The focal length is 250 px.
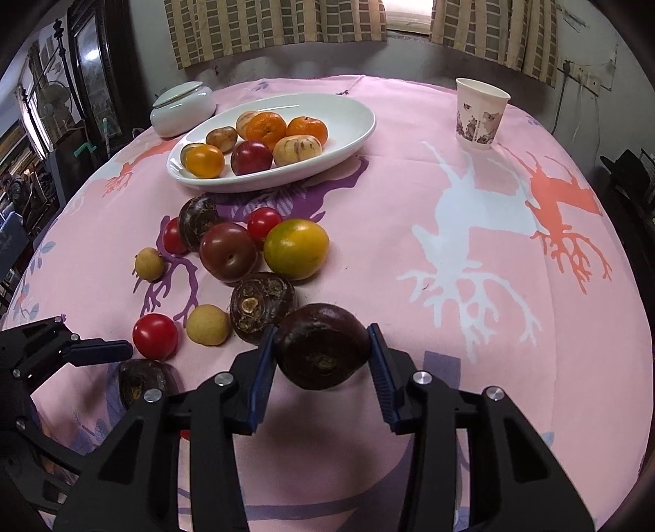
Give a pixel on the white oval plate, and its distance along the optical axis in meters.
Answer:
[348, 123], 0.280 meters

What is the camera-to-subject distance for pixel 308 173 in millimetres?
206

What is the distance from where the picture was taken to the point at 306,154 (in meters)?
0.20

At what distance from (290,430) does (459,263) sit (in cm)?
15.3

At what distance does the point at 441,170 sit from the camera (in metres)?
0.23

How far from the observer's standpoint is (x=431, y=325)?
13.9cm

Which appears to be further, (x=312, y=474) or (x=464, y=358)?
(x=464, y=358)

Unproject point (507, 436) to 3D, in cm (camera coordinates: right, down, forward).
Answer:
(5.6, 5.1, 4.8)

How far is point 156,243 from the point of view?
0.20 meters

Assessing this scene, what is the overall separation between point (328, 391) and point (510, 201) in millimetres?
230

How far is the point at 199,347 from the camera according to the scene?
14.3 cm

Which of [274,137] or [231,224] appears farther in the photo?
[274,137]

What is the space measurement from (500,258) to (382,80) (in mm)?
469

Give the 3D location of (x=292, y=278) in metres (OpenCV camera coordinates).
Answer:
(-0.020, 0.007, 0.152)

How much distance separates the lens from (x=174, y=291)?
16.8cm

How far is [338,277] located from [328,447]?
10.6cm

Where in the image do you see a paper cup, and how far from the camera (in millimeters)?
(481,113), 210 millimeters

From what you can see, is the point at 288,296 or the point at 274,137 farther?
the point at 274,137

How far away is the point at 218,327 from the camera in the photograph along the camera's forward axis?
0.14 m
